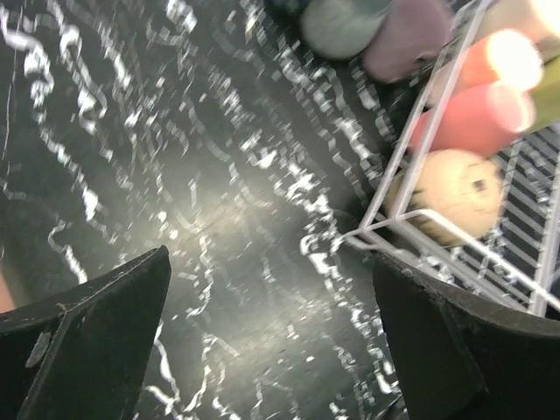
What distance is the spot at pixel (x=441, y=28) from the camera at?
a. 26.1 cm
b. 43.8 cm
b
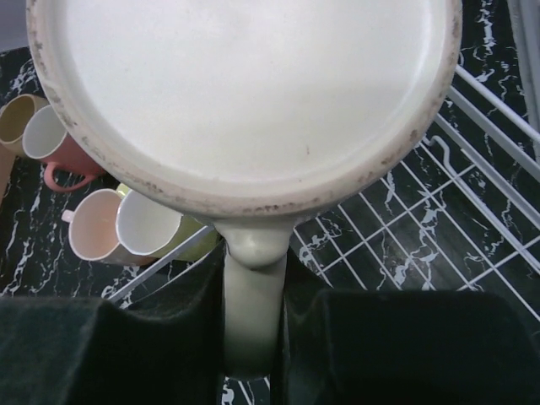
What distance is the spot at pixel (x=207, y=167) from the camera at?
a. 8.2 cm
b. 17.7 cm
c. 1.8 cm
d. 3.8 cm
a
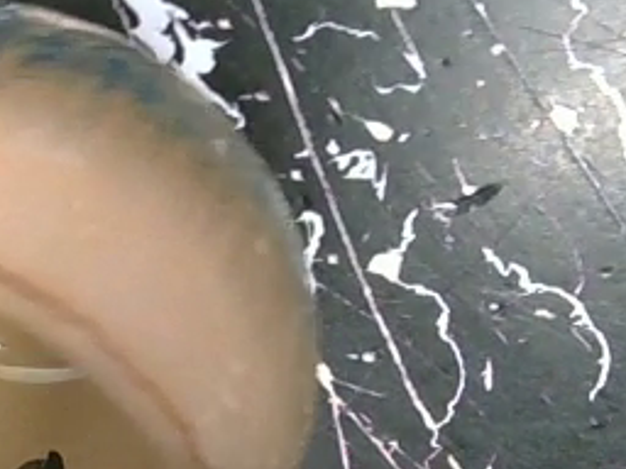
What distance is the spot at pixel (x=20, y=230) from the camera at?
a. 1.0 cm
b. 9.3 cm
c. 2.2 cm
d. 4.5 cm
b
